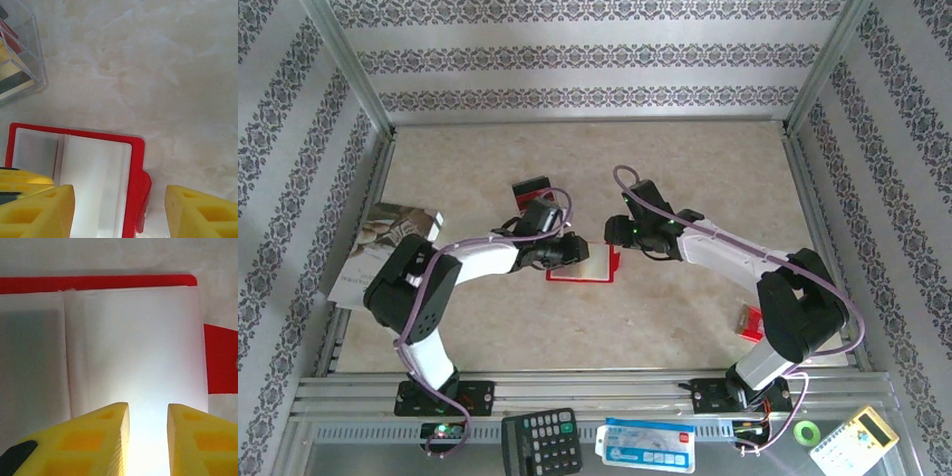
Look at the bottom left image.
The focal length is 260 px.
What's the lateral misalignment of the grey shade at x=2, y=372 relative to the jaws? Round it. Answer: Looks like 5cm to the left.
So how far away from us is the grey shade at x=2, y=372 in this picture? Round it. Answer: Close to 9cm.
